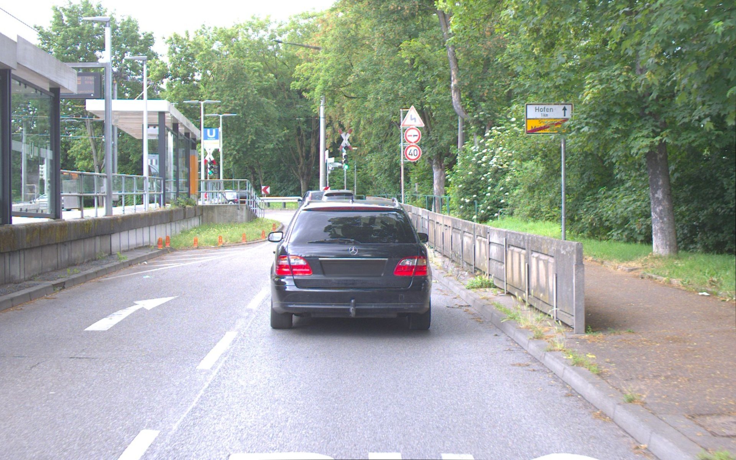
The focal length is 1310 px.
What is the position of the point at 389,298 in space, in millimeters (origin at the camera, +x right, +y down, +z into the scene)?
(245, 743, 13346)

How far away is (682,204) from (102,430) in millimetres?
15761

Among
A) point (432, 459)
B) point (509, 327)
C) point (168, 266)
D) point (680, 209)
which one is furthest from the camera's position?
point (168, 266)

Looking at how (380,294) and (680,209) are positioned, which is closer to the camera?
(380,294)

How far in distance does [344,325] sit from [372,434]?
509 centimetres

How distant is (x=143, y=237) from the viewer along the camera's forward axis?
30.6 m

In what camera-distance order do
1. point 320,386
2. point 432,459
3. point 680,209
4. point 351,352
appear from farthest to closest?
point 680,209 > point 351,352 > point 320,386 > point 432,459

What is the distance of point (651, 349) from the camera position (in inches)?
479

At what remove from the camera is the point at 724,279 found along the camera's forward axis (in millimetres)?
18580

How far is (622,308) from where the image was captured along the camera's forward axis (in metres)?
16.1

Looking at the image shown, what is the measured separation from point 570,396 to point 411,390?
126cm

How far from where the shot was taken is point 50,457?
776 centimetres

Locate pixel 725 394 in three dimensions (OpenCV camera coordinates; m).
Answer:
(2.58, 1.20, 9.42)

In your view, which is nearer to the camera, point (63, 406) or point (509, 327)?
point (63, 406)

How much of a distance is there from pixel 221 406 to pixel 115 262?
16.2 m

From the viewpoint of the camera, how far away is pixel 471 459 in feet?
25.6

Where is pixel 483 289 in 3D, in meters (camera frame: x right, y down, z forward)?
(1.80, 0.97, 20.03)

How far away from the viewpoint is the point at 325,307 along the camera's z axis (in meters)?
13.4

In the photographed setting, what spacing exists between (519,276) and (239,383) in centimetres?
829

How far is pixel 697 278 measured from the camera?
1892 cm

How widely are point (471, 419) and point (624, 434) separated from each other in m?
1.17

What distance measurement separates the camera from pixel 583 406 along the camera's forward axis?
968 cm
